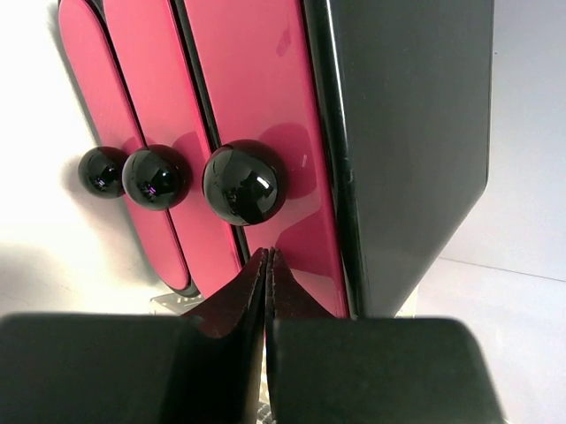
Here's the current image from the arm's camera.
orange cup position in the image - not visible
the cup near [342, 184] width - no cup visible
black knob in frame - Y
